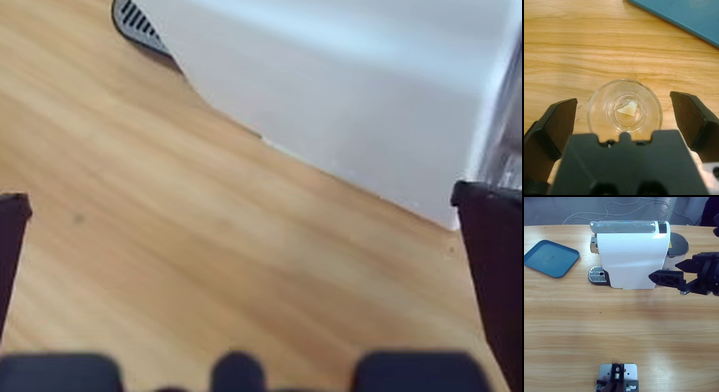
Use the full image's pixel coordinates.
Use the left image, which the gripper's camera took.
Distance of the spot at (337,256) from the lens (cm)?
Approximately 31.0 cm.

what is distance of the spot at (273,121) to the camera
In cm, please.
I'd estimate 30.8 cm.

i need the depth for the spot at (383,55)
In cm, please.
That's 18.5 cm.

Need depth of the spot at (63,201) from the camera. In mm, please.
It's roughly 367 mm from the lens.

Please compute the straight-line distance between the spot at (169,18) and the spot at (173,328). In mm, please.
I get 168 mm.

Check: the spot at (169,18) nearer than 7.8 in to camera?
No.

